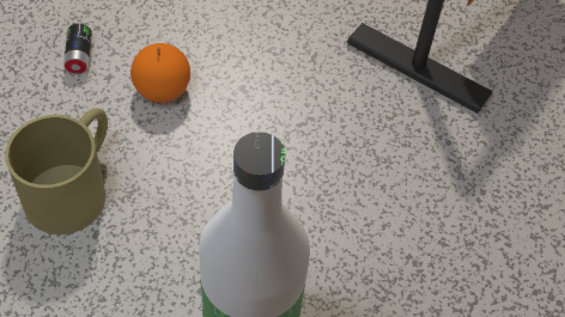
Looking at this photo, what's the depth of the bottle at pixel (253, 273)? [mm]
Answer:
557 mm
What's the straight distance from the bottle at pixel (253, 273) over to the mug at pixel (56, 162)? [mm]
Answer:
343 mm
Using depth, how far is the battery at pixel (77, 48) from the spot at (281, 302)? [mm]
Answer:
428 mm
Is the spot at (287, 256) farther from the camera than the mug at pixel (56, 162), or is it the other way around?
Answer:
the mug at pixel (56, 162)
From the camera's point of view, is the spot at (257, 316) or the spot at (134, 65) farther away?
Answer:
the spot at (134, 65)
I'd like the distance from the camera to the battery at pixel (77, 48). [mm]
Answer:
889 mm
The spot at (365, 50) vs the spot at (281, 302): is the first one farther from the camera?
Answer:
yes
the depth at the spot at (207, 59)? [mm]
Answer:
923 mm
